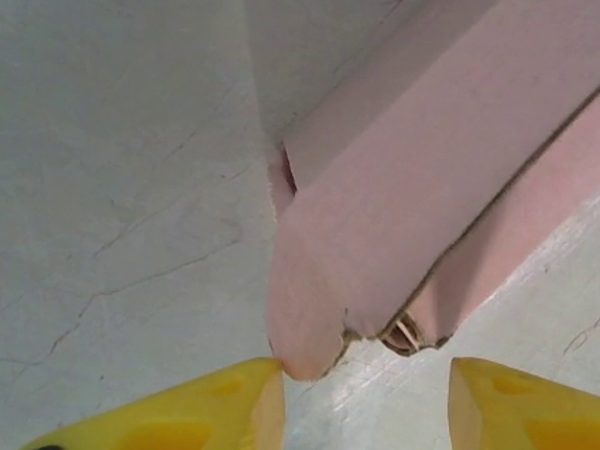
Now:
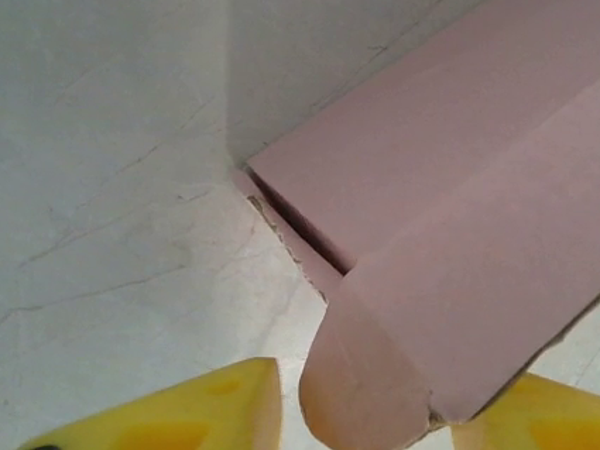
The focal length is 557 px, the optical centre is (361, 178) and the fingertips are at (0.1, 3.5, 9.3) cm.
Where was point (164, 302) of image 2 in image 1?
[223, 277]
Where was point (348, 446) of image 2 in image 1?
[299, 370]
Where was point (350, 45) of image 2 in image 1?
[364, 4]
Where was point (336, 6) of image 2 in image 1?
out of view
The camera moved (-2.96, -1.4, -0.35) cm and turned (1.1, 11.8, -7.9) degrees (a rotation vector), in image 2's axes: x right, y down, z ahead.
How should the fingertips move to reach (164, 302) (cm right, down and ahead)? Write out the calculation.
Match in image 1: (223, 277)
Lens distortion: small
Corrected for the turn = (223, 277) rotated by (-1.1, -11.8, 7.9) degrees = (78, 267)
Parallax in x = 78 - 164 = -86 px
Pixels from centre = 78 - 361 = -283 px
Depth = (focal length * move right - pixels from centre * move ahead) / parallax = (557 * (-2.96) - (-283) * (-0.35)) / (-86) = (-1648.72 - 99.05) / (-86) = -1747.77 / (-86) = 20.3 cm
Right of the camera = (x - centre x) * depth / focal length = (164 - 361) * 20.3 / 557 = -7.2 cm
Down from the camera = (y - centre y) * depth / focal length = (302 - 178) * 20.3 / 557 = 4.5 cm
From the fingertips = (right, down, depth) - fingertips = (-7.2, 4.5, 20.3) - (0.1, 3.5, 9.3) = (-7.3, 1.0, 11.0) cm
Is that point where the fingertips would close? no
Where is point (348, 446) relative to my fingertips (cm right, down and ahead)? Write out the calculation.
Match in image 1: (299, 370)
Lens distortion: small
Corrected for the turn = (299, 370) rotated by (-1.1, -11.8, 7.9) degrees = (149, 373)
Parallax in x = 149 - 348 = -199 px
Pixels from centre = 149 - 361 = -212 px
Depth = (focal length * move right - pixels from centre * move ahead) / parallax = (557 * (-2.96) - (-212) * (-0.35)) / (-199) = (-1648.72 - 74.2) / (-199) = -1722.92 / (-199) = 8.7 cm
Right of the camera = (x - centre x) * depth / focal length = (348 - 361) * 8.7 / 557 = -0.2 cm
Down from the camera = (y - centre y) * depth / focal length = (446 - 178) * 8.7 / 557 = 4.2 cm
From the fingertips = (right, down, depth) - fingertips = (-0.2, 4.2, 8.7) - (0.1, 3.5, 9.3) = (-0.3, 0.7, -0.6) cm
Is that point where the fingertips would close? yes
